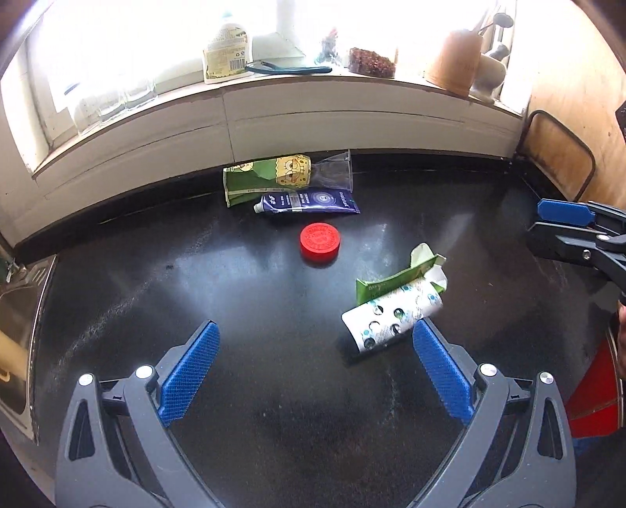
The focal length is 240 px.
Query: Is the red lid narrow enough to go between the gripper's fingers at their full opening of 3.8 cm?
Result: No
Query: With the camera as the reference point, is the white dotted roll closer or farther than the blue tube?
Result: closer
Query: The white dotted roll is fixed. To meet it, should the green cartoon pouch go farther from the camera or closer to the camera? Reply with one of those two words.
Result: closer
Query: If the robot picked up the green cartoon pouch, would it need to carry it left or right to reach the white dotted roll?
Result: right
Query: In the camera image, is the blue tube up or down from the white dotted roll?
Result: up
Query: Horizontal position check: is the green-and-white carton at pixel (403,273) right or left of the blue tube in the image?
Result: right
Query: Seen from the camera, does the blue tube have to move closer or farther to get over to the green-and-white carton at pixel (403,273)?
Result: closer
